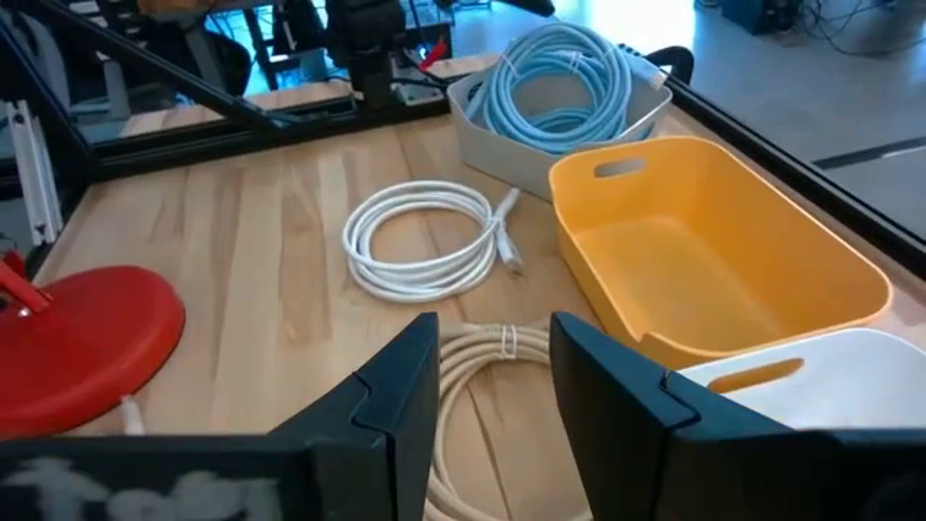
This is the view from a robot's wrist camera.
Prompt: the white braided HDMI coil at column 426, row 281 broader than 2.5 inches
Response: yes

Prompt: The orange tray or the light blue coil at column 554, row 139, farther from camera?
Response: the light blue coil

